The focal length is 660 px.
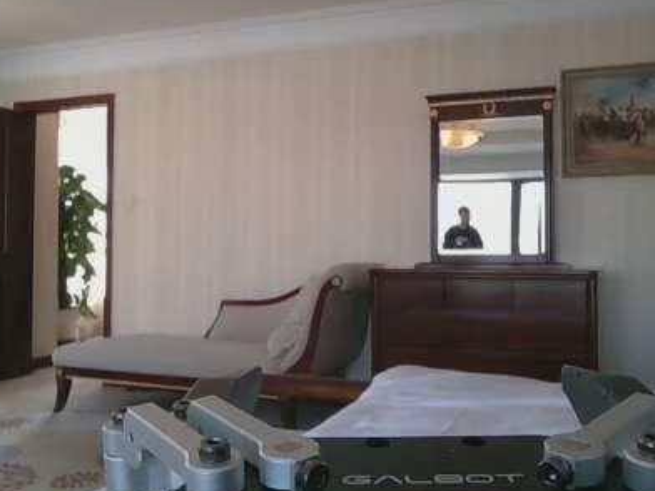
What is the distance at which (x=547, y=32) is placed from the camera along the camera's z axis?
11.730ft

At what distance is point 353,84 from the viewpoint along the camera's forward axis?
4.022 meters

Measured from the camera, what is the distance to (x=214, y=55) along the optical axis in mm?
4399

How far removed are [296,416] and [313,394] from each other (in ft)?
4.955

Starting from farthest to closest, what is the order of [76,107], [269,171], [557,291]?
[76,107]
[269,171]
[557,291]

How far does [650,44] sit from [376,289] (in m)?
1.972

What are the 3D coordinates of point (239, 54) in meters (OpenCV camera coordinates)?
(-0.572, -1.257, 4.327)

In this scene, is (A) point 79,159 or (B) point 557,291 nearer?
(B) point 557,291

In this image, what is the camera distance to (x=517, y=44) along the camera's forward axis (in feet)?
11.936

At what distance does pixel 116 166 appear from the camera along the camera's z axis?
4.696 metres

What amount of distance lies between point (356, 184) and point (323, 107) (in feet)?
1.762

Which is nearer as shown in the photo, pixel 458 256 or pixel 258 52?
pixel 458 256

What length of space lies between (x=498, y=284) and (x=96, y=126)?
3.289 metres

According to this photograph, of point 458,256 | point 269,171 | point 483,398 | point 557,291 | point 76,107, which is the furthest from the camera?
point 76,107

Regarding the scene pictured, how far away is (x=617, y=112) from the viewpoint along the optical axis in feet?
11.233

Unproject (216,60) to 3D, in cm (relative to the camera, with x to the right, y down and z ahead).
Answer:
(-73.4, -122.9, 439.4)

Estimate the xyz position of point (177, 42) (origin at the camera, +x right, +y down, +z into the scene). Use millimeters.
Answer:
(-1012, -1383, 4509)

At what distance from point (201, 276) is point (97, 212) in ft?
3.851

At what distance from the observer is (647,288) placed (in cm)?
337.5

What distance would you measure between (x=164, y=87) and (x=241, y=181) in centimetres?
89.2

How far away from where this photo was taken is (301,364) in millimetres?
3370

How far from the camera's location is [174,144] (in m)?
4.517

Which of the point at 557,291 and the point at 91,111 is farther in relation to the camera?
the point at 91,111
